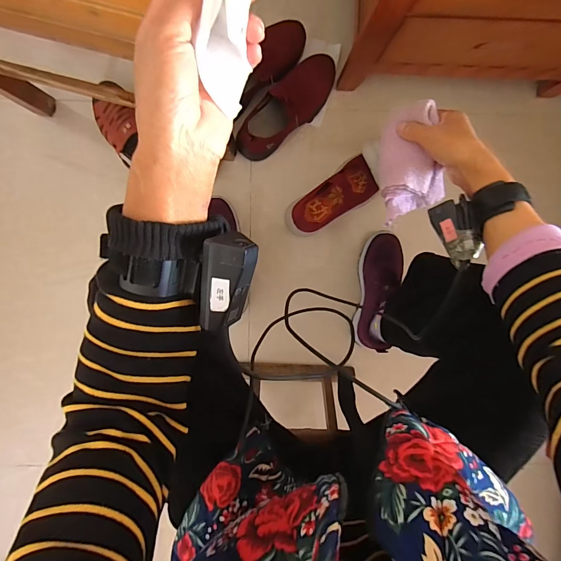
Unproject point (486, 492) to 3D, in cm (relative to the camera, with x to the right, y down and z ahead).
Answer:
(19.5, 19.9, 34.7)

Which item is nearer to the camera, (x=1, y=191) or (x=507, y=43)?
(x=507, y=43)

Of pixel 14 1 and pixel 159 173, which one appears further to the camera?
pixel 14 1

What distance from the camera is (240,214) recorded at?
73.3 cm

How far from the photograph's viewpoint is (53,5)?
28.4 centimetres

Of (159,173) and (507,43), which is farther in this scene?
(507,43)

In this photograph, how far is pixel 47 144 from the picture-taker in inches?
27.58

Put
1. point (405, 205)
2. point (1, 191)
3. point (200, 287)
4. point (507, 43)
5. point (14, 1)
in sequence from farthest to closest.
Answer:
point (1, 191) → point (507, 43) → point (405, 205) → point (14, 1) → point (200, 287)

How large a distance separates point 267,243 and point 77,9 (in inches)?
20.46

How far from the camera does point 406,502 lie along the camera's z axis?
0.787 feet

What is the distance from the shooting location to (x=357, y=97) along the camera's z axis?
0.71 m

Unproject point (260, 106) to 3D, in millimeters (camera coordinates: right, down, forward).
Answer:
(-37, -323, 654)

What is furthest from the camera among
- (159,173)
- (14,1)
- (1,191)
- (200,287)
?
(1,191)

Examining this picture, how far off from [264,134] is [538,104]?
0.57 metres

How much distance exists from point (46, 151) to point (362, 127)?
0.64 meters

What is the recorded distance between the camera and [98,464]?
9.35 inches

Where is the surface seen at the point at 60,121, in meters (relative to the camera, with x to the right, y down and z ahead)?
(-0.435, -0.317, 0.702)

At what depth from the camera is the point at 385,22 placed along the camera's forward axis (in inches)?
18.44

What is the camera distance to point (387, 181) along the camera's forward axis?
1.486 feet

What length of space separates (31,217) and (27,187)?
0.06m

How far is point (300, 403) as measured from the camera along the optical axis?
843 millimetres

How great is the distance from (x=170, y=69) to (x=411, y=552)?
30.6cm

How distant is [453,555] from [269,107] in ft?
2.19
